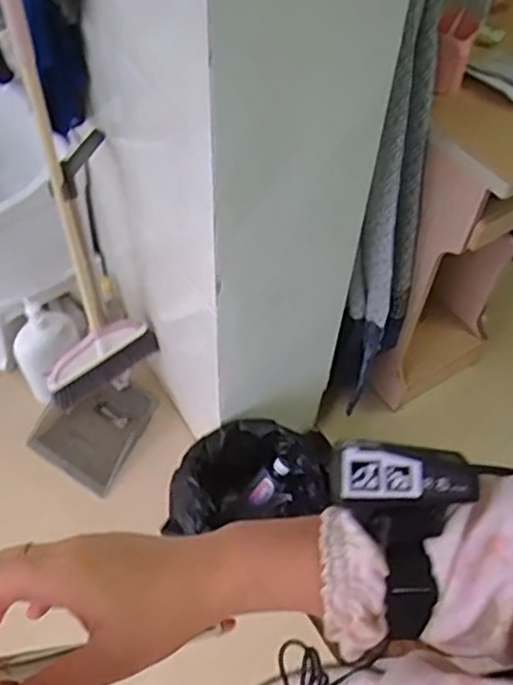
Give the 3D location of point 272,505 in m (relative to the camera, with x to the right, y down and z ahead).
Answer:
(0.033, 0.334, 1.348)

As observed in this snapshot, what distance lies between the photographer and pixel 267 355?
1.32 meters

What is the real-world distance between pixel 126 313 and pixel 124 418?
26.9 centimetres

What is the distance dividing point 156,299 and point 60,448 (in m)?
0.48

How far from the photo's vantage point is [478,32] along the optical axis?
3.960 feet

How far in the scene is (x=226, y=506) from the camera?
4.498ft

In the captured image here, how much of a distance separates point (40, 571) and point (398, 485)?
0.585 ft

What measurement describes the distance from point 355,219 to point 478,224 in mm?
220

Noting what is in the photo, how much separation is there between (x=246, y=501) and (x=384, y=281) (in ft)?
1.72

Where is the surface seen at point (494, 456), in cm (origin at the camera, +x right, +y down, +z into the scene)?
(63.0, 30.2, 176.8)

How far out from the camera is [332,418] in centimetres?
164.3

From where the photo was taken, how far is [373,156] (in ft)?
3.31

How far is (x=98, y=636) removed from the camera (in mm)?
315

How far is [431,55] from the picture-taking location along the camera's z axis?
3.457 ft

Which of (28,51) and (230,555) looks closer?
(230,555)

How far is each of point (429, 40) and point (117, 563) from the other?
0.97 metres

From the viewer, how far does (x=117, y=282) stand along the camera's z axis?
64.45 inches

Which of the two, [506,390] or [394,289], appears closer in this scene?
[394,289]

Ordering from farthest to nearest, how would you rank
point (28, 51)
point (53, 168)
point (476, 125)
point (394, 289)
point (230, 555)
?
point (394, 289) → point (476, 125) → point (53, 168) → point (28, 51) → point (230, 555)

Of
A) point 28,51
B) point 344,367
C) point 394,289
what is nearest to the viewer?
point 28,51

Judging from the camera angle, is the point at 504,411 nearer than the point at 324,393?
No

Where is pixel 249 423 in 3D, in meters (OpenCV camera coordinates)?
(-0.013, 0.163, 1.322)

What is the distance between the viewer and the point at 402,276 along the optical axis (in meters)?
1.32
